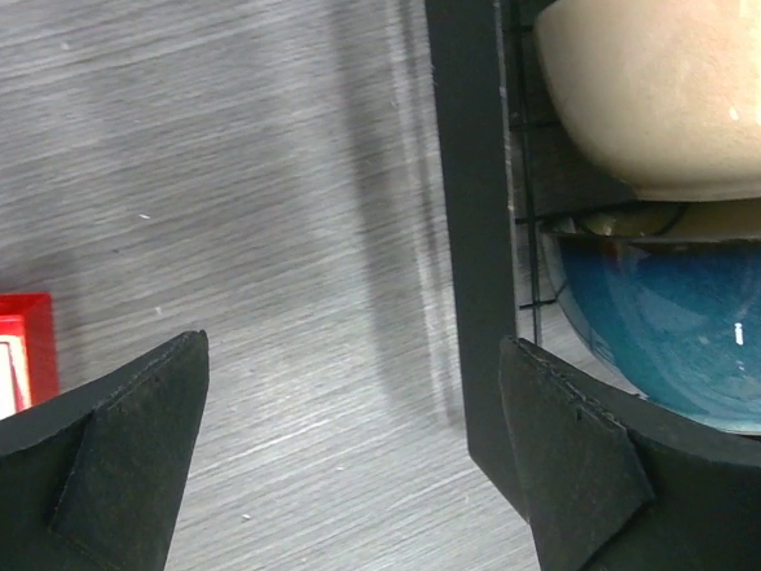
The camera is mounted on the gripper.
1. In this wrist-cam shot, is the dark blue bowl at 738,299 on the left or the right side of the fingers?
Right.
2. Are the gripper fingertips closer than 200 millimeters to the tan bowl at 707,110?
Yes.
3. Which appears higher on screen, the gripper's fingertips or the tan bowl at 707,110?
The tan bowl at 707,110.
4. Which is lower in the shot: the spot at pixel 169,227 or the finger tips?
The finger tips.
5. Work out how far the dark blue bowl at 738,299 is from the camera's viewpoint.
~137 millimeters.
